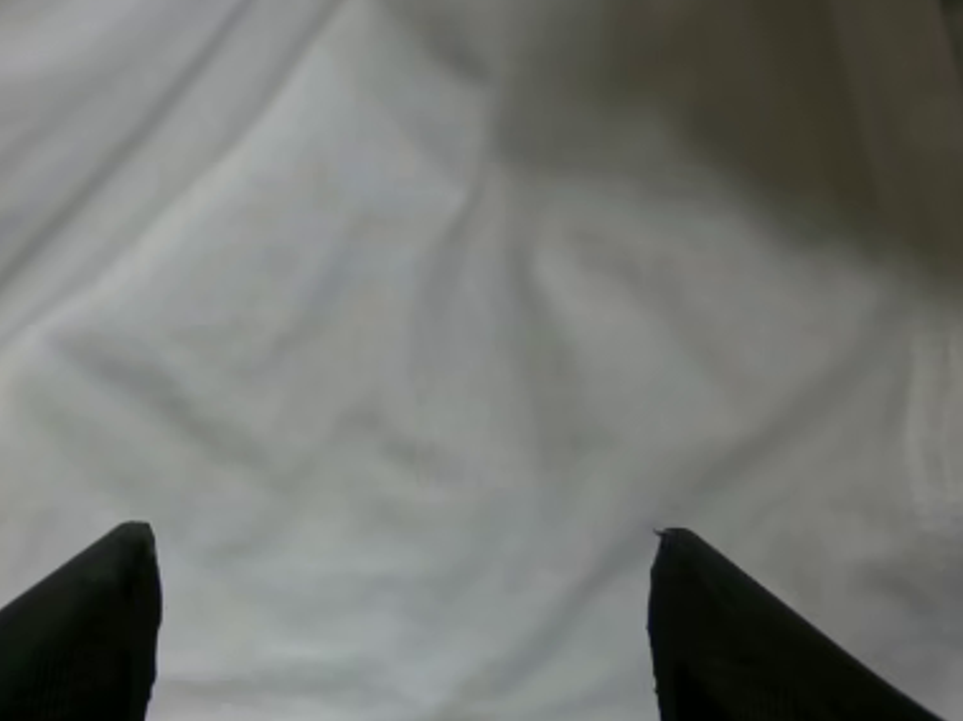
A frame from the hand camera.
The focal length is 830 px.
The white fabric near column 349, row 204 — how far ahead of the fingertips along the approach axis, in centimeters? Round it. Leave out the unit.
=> 13
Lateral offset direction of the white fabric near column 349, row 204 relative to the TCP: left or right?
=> left
